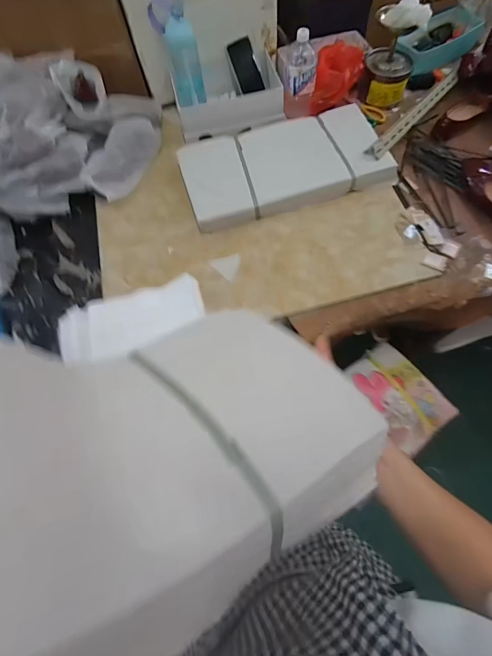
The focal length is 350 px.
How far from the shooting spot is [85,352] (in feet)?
2.54

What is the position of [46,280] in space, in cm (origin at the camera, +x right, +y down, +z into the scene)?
(-51.9, -13.1, 91.4)

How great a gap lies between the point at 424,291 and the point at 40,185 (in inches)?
39.44

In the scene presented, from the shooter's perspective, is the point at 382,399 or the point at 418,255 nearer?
the point at 418,255

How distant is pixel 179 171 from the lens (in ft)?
3.03

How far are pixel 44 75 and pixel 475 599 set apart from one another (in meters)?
1.25

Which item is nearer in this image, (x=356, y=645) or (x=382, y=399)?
(x=356, y=645)

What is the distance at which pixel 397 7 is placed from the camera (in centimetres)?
81.6

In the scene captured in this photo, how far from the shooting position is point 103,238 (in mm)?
899

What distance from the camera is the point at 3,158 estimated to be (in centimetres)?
82.9

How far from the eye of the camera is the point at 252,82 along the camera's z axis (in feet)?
3.31

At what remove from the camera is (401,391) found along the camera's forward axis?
3.081 feet

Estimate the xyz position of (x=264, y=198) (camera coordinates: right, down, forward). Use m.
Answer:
(0.050, -0.356, 0.910)

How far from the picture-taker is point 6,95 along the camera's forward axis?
0.79 m

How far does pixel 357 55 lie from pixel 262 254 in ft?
2.03

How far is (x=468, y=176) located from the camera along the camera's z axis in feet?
2.92

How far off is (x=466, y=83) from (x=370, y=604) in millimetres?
1333

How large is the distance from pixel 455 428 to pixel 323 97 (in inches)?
65.82

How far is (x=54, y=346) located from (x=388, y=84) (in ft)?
3.82

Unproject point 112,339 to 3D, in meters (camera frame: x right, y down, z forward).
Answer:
(-0.283, 0.020, 0.756)

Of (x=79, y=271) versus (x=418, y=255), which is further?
(x=79, y=271)
